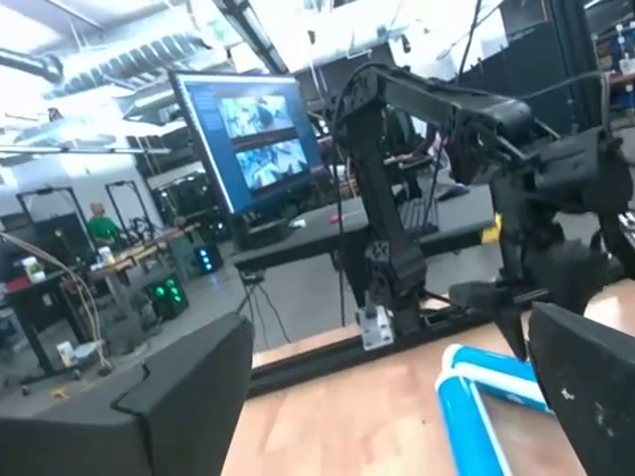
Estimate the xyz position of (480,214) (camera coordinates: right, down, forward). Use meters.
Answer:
(0.438, -0.062, 1.116)

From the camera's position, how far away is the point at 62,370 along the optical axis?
426.9 cm

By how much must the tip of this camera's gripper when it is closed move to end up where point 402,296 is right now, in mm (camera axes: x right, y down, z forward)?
(125, 78, 597)

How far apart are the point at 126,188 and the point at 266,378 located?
215.50 inches

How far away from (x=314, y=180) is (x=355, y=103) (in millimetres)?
1145

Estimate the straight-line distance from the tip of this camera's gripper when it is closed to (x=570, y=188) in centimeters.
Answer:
34.6

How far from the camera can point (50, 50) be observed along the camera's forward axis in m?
4.518

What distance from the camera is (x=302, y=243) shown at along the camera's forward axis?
1.249 metres

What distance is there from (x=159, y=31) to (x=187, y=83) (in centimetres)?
390.1

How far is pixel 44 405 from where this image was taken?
3.712 metres

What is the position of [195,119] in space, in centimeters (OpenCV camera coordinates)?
(-32.9, -32.1, 118.7)

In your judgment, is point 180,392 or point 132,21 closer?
point 180,392

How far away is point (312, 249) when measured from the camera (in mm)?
1249

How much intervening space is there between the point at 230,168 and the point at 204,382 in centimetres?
124.6

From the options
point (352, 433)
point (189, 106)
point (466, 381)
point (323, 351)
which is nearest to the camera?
point (466, 381)

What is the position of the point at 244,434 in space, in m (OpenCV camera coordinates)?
(-0.106, 0.287, 0.628)

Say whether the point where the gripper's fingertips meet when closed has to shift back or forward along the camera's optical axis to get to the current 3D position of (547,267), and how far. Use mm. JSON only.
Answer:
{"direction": "forward", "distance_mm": 295}

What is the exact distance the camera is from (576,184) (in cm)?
36.8

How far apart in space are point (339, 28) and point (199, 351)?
599.3 centimetres

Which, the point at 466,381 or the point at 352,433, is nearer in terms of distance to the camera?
the point at 466,381

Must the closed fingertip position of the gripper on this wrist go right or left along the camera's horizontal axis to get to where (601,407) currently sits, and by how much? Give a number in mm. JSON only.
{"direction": "right", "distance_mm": 35}

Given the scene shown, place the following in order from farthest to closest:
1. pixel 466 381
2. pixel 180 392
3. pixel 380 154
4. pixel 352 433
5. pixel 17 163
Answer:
1. pixel 17 163
2. pixel 380 154
3. pixel 352 433
4. pixel 466 381
5. pixel 180 392

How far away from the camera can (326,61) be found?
5.522 metres

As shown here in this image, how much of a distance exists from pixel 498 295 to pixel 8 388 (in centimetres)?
541.5

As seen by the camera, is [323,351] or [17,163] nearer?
[323,351]

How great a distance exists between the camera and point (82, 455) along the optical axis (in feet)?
0.163

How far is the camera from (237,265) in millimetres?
1331
